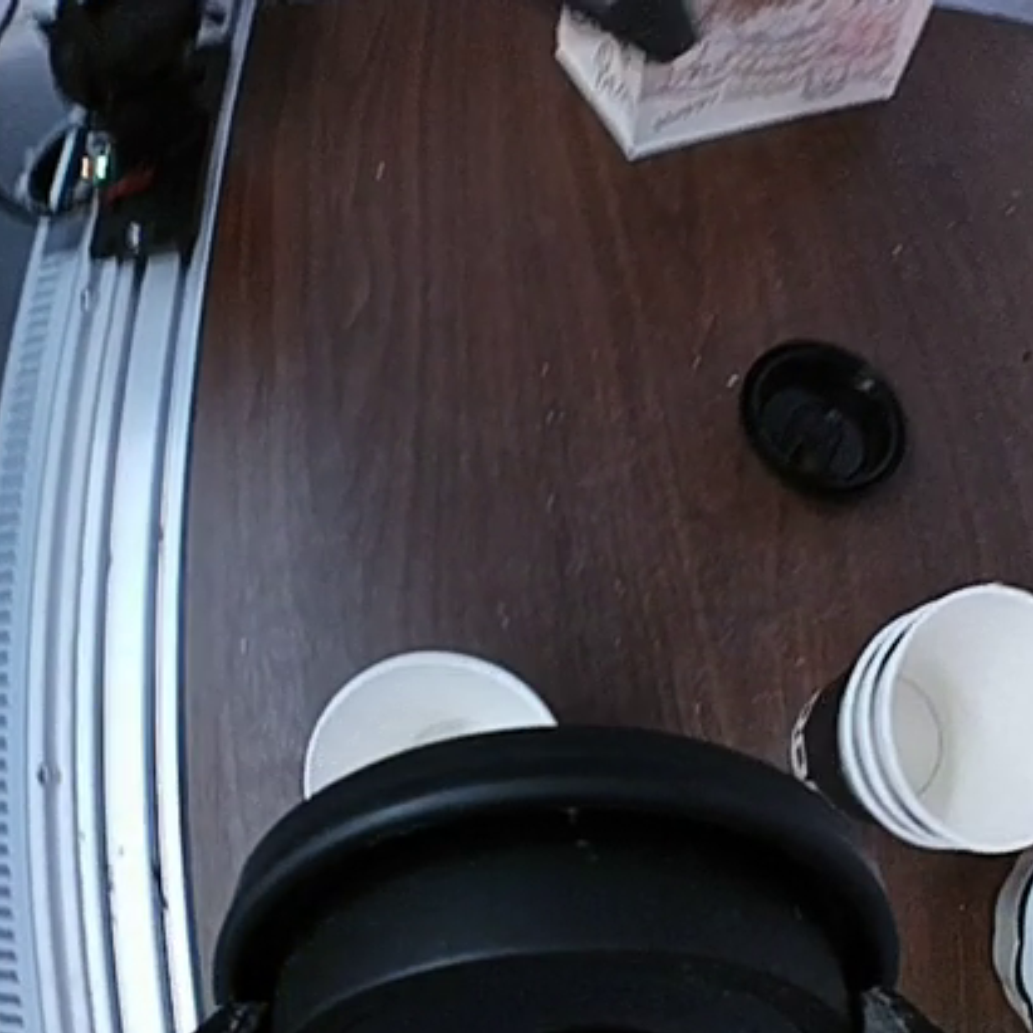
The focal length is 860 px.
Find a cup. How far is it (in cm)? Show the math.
Pixel: (426, 697)
Opposite edges: (310, 738), (515, 678)
Size in pixels = sqrt((515 - 310)^2 + (738 - 678)^2) = 214 px
True size ≈ 7.3 cm
Depth = focal length * true size / size in pixels = 860 * 7.3 / 214 = 29.3 cm
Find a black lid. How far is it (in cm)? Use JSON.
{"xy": [823, 415], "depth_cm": 42.6}
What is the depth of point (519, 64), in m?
0.491
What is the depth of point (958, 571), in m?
0.414
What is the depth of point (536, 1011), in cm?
7.5
